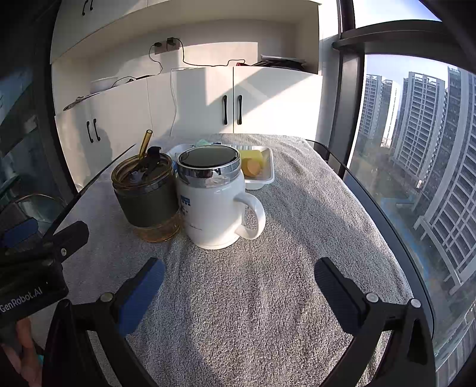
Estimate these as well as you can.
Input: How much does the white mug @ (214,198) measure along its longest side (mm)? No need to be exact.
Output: 135
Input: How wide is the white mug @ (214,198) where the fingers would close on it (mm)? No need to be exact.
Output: 81
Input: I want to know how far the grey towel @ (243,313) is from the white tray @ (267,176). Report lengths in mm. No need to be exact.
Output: 265
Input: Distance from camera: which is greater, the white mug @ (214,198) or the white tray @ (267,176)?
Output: white tray
